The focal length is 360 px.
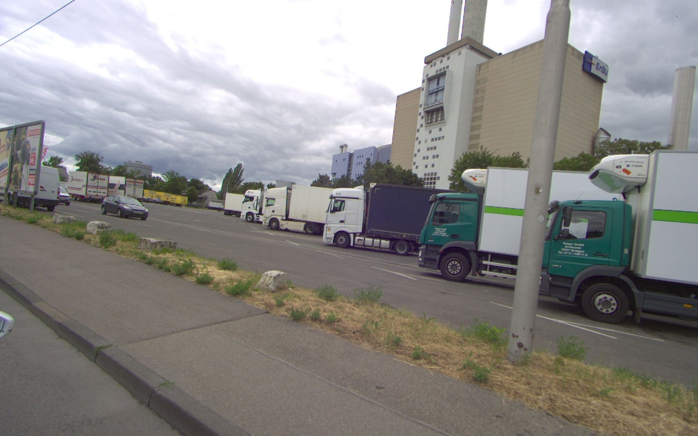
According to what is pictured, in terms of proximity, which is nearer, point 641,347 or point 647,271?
point 641,347

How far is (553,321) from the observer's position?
7.33 metres

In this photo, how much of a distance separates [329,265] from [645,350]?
877cm

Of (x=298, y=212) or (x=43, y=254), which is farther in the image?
(x=298, y=212)

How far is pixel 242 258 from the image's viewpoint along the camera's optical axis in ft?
35.7

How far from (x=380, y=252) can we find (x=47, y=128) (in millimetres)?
16381

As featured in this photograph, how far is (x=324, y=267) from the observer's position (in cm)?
1171

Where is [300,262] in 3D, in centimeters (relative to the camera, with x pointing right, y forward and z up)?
(-171, 1217, -113)

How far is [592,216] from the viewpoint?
980cm

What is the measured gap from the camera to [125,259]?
7.45m

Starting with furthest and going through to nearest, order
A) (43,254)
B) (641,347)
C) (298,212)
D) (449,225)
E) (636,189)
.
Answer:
(298,212) > (449,225) > (636,189) > (43,254) > (641,347)

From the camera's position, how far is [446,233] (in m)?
12.8

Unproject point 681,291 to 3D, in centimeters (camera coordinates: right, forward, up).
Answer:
(705, 765, -132)

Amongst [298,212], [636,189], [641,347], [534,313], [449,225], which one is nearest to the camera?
[534,313]

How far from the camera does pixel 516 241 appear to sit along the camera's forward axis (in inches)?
466

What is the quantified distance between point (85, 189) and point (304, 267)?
50.3 metres

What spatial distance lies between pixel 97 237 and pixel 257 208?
32558 millimetres

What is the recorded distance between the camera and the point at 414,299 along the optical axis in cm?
786

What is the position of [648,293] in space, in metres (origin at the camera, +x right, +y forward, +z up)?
(6.29, 7.58, -1.34)

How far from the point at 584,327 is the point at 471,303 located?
2.20m

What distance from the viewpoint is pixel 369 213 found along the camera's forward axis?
21.7m

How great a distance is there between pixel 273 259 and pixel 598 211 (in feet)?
30.1

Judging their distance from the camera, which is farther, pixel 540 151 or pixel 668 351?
pixel 668 351
